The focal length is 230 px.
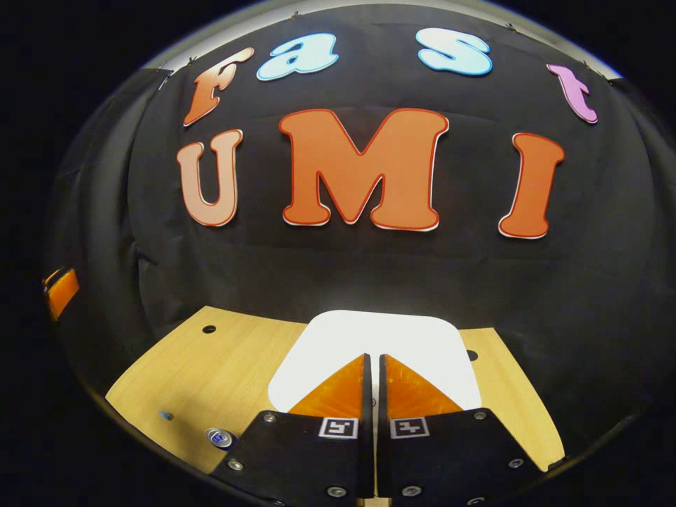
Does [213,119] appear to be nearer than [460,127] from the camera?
No

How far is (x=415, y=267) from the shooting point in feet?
1.681

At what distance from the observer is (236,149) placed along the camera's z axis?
0.468m

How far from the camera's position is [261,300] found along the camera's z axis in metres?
0.678

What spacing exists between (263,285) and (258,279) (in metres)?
0.027

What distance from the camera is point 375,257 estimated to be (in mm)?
524

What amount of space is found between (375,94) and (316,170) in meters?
0.225

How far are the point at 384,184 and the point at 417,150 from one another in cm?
10.5

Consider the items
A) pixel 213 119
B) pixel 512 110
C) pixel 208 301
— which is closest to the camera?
pixel 512 110

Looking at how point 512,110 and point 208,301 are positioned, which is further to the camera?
point 208,301

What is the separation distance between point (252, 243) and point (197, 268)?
29.6cm

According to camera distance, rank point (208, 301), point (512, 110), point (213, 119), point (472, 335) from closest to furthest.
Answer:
point (512, 110), point (213, 119), point (472, 335), point (208, 301)

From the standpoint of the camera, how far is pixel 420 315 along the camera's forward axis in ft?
1.898

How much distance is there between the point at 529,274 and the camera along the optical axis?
1.447 ft

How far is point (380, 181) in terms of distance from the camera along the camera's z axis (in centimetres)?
42.9

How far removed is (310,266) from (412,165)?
364mm

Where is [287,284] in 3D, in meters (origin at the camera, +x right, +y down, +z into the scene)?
(-0.145, 0.099, 0.627)

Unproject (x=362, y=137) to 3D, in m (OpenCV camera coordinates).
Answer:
(0.040, -0.263, 0.396)

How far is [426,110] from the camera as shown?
1.109 ft

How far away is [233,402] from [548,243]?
34.84 inches

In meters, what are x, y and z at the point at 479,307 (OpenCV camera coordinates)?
(0.392, 0.172, 0.527)

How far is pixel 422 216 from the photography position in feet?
1.465

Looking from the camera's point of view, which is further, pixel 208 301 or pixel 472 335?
pixel 208 301
